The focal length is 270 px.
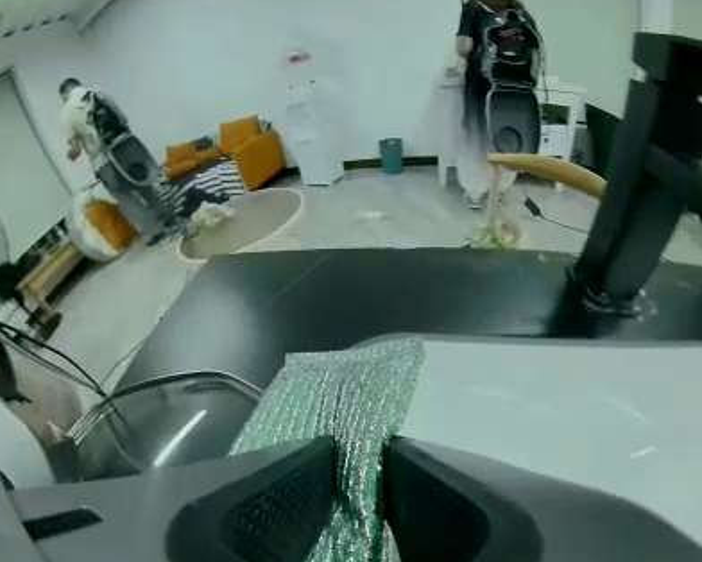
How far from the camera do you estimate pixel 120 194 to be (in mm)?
2015

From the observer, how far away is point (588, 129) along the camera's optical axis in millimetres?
1560

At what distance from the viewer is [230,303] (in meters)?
0.237

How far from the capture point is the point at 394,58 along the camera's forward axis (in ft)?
6.158

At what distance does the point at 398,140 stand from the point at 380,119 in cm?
25.8

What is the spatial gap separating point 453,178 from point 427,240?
35.62 inches

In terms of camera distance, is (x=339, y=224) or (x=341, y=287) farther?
(x=339, y=224)

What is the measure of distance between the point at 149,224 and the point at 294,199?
6.513ft

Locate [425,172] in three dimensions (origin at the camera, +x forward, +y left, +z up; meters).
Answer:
(2.347, -0.669, 0.995)

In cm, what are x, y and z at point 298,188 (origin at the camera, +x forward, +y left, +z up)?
(255.7, 51.2, 89.8)

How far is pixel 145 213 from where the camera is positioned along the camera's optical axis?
2.187 metres

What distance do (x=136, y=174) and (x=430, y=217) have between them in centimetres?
245.4

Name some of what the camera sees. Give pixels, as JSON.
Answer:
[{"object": "green scourer", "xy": [344, 391]}]

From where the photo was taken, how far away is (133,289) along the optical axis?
177.1 centimetres

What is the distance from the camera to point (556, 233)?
145.8 centimetres

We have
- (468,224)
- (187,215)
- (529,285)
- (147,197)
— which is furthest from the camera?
(187,215)

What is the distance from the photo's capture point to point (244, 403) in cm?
16.0

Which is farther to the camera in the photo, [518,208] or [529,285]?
[518,208]
